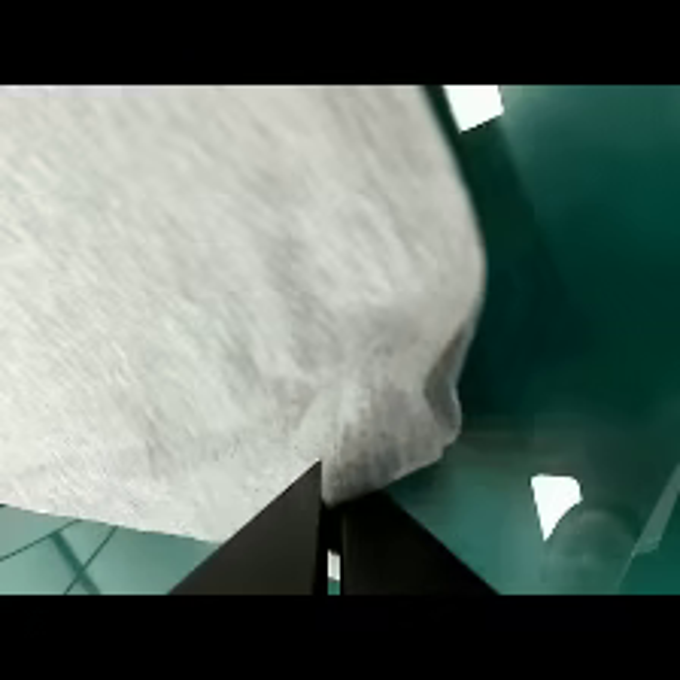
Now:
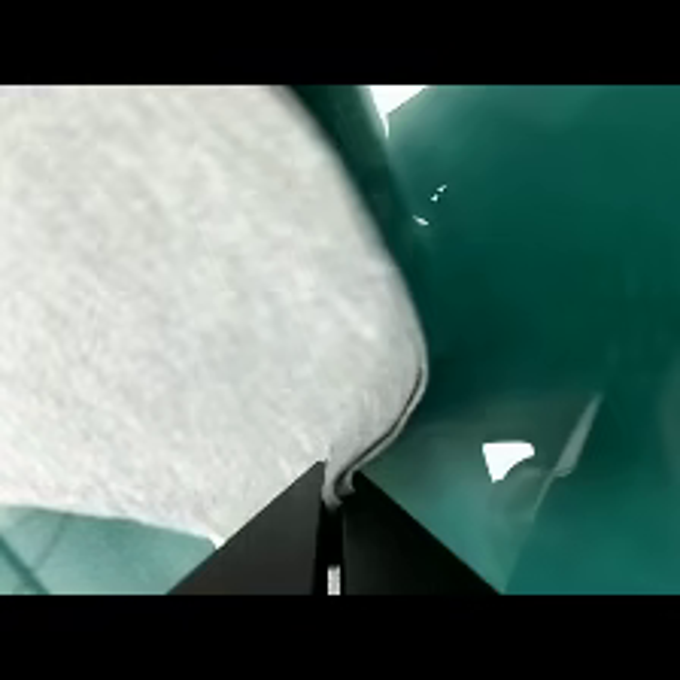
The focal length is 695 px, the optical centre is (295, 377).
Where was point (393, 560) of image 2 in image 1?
on the gripper
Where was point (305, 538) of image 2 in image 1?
on the gripper
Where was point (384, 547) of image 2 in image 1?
on the gripper
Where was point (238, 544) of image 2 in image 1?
on the gripper
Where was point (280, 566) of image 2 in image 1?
on the gripper
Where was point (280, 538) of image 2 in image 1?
on the gripper
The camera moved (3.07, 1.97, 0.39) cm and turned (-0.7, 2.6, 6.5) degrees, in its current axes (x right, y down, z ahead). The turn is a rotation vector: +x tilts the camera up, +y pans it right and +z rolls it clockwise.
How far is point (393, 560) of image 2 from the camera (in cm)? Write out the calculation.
Match in image 1: it moves with the camera, so can't triangulate
Depth ≈ 11.7 cm
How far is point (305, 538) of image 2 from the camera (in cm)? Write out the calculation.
Match in image 1: it moves with the camera, so can't triangulate
Depth ≈ 12.3 cm
